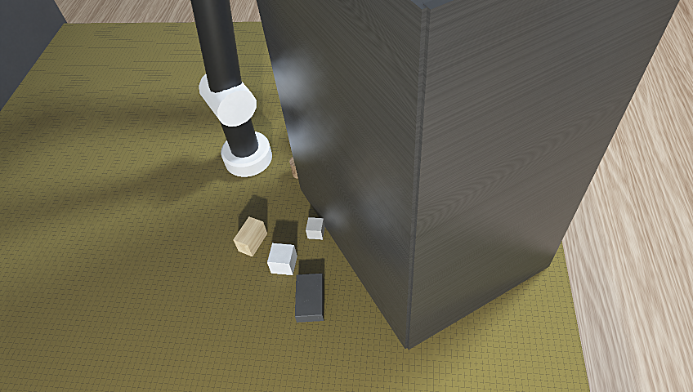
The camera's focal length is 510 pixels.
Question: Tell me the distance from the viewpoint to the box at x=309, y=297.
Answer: 746mm

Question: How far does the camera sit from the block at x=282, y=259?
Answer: 773mm

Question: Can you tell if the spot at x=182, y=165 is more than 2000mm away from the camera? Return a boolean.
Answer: false

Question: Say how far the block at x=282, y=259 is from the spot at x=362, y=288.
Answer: 129mm

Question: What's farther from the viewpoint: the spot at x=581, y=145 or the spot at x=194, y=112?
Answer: the spot at x=194, y=112

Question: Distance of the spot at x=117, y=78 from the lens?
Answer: 1126mm

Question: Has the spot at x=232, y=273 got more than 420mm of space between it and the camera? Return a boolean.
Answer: true

